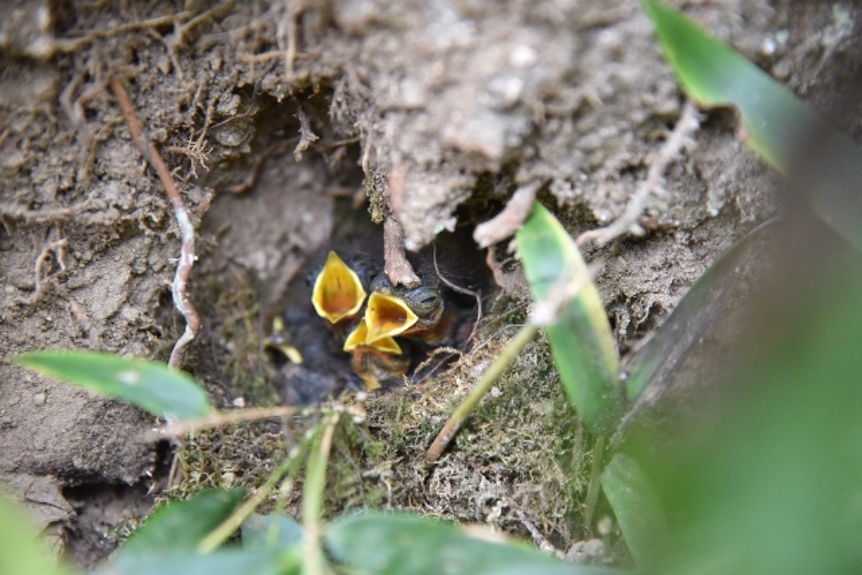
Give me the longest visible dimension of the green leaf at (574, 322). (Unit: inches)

2.8

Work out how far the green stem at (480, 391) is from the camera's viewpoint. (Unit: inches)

10.9

